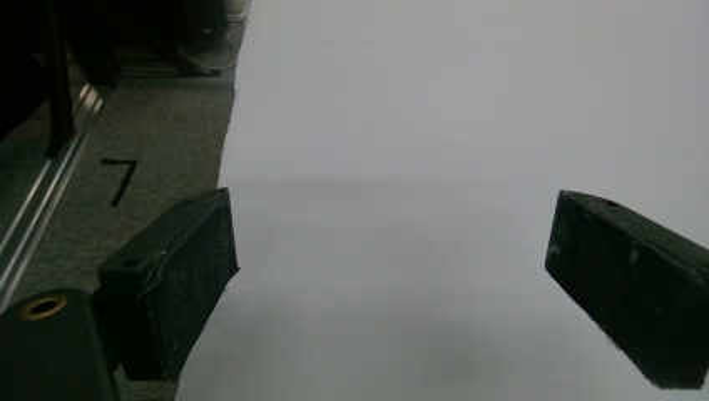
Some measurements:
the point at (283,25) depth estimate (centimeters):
28.4
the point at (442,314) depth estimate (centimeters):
15.2
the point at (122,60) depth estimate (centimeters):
105.8
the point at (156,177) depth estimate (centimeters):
80.1
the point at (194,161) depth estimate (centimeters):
85.3
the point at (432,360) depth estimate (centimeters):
14.2
